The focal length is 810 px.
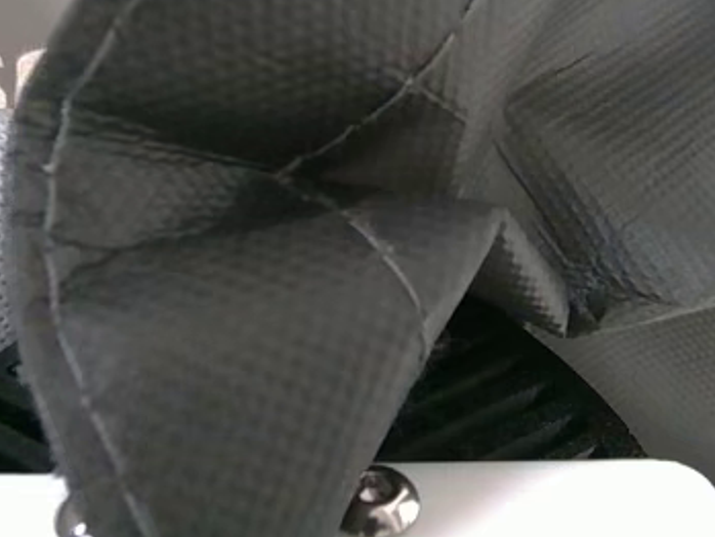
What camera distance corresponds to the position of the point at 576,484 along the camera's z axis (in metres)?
0.071

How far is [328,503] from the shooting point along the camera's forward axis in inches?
2.54

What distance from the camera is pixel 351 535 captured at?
67 millimetres

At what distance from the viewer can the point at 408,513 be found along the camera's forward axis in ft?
0.222
